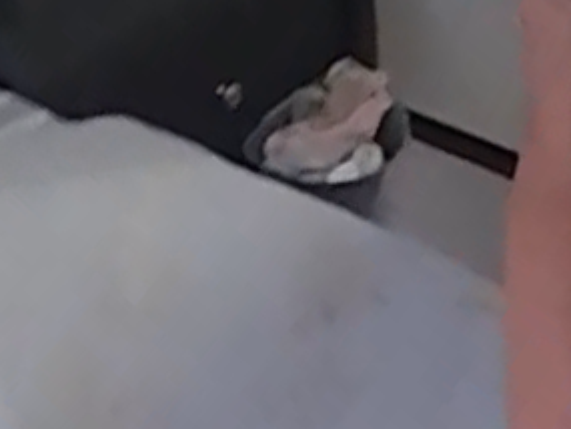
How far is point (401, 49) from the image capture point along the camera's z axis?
144.3 cm

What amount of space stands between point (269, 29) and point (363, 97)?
0.144 meters

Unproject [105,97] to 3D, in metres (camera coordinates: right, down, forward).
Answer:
(-0.174, -0.113, 1.231)

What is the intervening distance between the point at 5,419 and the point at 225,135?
2.322 ft

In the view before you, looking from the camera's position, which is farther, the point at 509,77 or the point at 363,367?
the point at 509,77

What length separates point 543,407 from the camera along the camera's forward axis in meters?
0.428

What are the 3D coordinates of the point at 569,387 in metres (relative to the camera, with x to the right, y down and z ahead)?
(0.096, 0.058, 0.426)

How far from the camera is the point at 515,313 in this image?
0.438 meters

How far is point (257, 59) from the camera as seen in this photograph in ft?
4.261

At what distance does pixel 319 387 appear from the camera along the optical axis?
67.7 centimetres

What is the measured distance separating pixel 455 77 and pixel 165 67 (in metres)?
0.378

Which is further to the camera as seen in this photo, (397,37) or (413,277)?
(397,37)

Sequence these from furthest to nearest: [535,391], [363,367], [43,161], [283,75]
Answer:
[283,75]
[43,161]
[363,367]
[535,391]

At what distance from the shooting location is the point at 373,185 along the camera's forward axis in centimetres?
132.4

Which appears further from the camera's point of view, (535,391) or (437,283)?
(437,283)

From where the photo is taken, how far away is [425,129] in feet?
4.480

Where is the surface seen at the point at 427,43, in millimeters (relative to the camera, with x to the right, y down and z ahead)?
(162, -195, 1444)

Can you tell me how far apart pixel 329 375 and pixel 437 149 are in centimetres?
69.7

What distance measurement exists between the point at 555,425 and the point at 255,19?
2.980ft

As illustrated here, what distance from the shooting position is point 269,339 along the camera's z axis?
0.709 meters

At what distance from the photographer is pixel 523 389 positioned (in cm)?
43.3

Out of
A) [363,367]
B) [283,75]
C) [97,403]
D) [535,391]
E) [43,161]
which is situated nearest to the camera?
[535,391]

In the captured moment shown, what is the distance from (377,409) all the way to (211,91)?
25.48 inches
